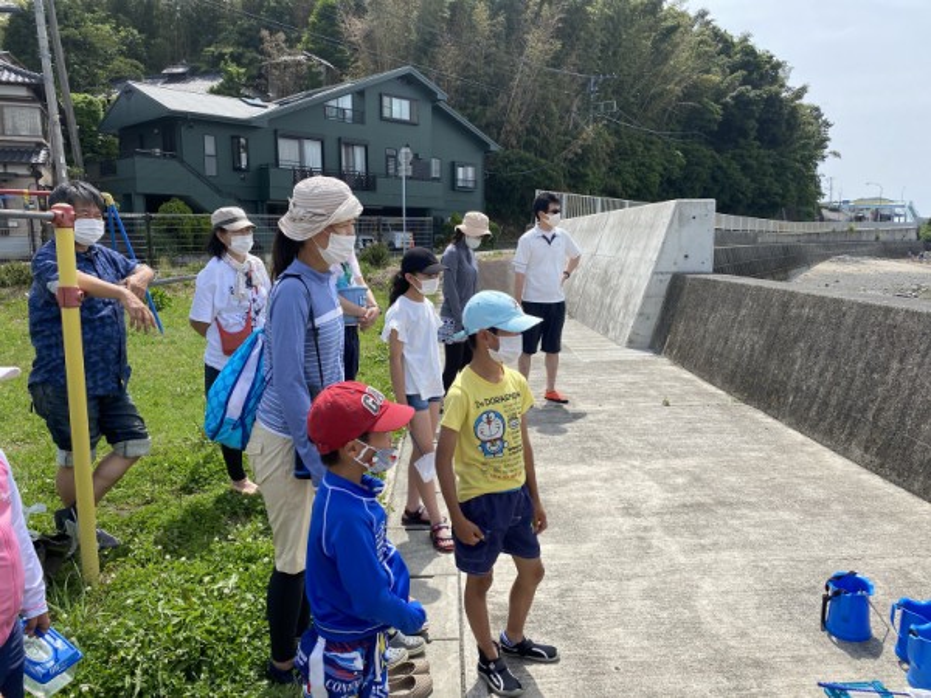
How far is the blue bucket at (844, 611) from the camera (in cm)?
301.2
